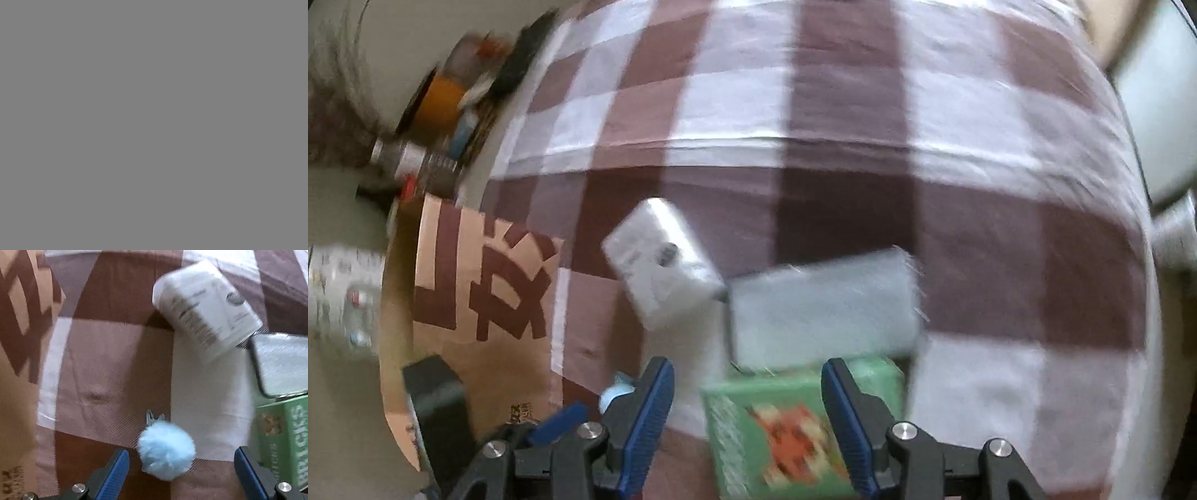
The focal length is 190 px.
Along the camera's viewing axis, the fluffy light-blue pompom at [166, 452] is 116 millimeters out.
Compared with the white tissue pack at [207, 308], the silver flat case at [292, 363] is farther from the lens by 28 millimeters.
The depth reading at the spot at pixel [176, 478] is 137 millimeters.
